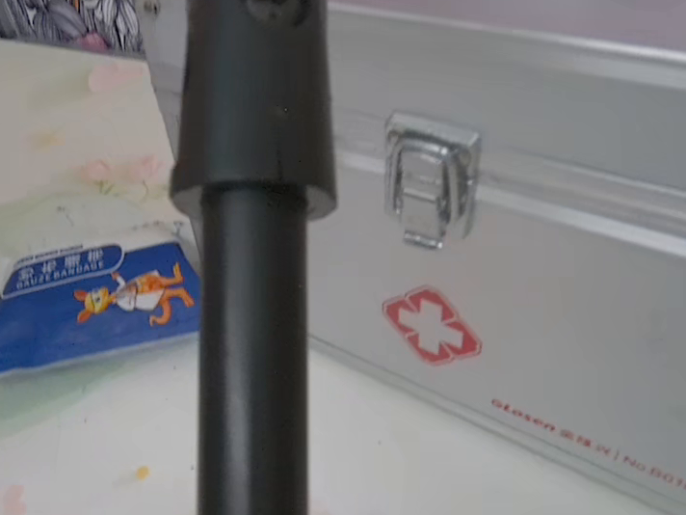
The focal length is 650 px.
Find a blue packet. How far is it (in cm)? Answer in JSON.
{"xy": [76, 303], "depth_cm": 31.6}
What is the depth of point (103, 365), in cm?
32.6
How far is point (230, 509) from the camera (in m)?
0.088
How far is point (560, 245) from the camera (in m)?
0.195
